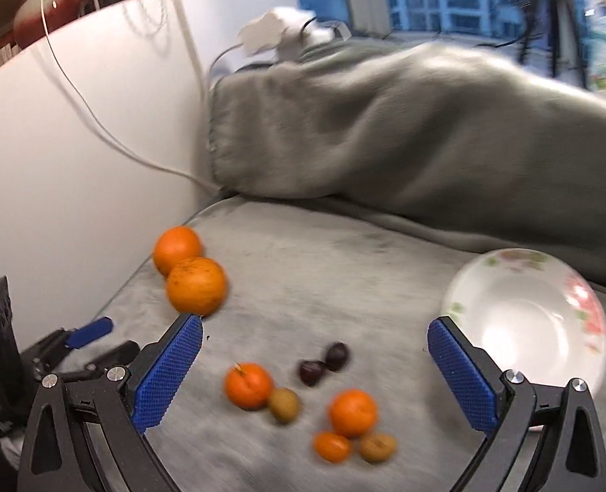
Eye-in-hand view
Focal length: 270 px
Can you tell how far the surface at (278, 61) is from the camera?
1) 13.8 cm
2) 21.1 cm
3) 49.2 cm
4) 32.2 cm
4

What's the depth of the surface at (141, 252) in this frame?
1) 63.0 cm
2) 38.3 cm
2

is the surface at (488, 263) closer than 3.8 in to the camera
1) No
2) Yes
1

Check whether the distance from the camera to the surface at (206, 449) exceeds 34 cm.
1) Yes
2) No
2

